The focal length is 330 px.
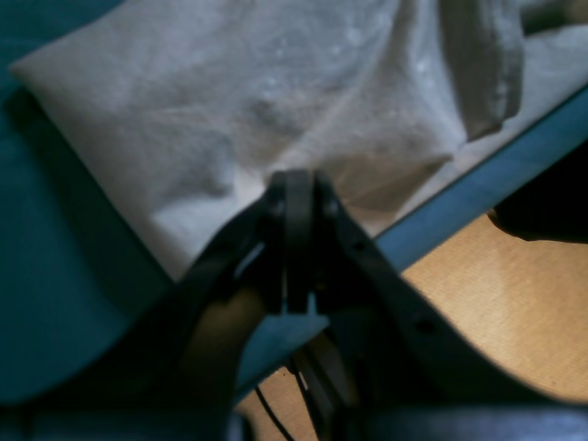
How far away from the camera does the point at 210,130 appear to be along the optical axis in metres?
0.14

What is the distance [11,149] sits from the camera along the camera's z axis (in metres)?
0.15

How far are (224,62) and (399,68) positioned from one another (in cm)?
7.7

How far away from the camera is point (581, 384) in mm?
1121

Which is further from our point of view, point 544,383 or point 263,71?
point 544,383

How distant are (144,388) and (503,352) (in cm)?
130.0

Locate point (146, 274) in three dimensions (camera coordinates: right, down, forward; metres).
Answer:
(-0.072, 0.026, 0.162)

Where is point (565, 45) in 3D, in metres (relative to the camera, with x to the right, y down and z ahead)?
(0.154, -0.099, 0.184)

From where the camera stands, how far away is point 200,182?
13.8 cm

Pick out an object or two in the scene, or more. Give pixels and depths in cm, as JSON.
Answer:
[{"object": "wooden floor", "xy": [544, 318], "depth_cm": 108.9}]

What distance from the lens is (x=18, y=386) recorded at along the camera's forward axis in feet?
0.51

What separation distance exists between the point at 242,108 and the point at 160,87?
1.32 inches

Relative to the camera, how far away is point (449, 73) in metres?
0.16

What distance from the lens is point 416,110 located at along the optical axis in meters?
0.15

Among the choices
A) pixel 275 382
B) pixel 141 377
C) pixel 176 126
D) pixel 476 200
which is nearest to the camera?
pixel 141 377

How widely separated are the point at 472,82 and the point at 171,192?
0.485 feet

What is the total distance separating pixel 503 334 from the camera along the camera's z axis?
1.06 m

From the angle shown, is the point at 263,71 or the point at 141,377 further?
the point at 263,71
